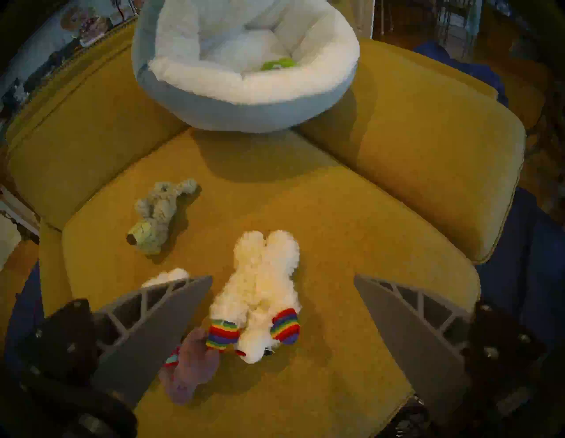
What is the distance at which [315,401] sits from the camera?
0.727 ft

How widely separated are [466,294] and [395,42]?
3.268 meters

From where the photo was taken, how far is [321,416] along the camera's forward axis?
21.4cm

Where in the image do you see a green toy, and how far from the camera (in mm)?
(276, 63), 393 mm

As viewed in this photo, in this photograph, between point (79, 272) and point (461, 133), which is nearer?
point (79, 272)

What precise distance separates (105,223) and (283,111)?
40.0 cm

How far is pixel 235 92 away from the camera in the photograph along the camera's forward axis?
283mm

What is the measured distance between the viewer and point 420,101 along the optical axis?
46.5cm

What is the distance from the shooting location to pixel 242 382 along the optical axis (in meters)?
0.235

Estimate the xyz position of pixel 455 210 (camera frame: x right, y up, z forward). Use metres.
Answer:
(0.305, 0.013, 0.343)

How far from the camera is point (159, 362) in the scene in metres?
0.069

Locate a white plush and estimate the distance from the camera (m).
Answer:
(166, 275), 0.242 m

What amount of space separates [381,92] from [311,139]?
216mm

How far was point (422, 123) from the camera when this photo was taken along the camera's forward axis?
0.424m

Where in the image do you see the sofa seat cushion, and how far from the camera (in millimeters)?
(336,214), 340 millimeters

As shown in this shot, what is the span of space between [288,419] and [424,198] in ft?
1.310

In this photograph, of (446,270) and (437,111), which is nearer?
(446,270)

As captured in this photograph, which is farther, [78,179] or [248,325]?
[78,179]

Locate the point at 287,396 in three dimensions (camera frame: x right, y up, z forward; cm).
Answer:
(0.6, -20.9, 22.7)

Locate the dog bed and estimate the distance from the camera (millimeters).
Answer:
(245, 109), 297 millimeters

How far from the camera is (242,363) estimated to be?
0.805 ft

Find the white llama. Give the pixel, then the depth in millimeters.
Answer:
(263, 287), 225 millimeters

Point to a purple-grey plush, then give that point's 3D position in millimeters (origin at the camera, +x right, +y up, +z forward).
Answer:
(191, 370), at (-91, -152, 193)
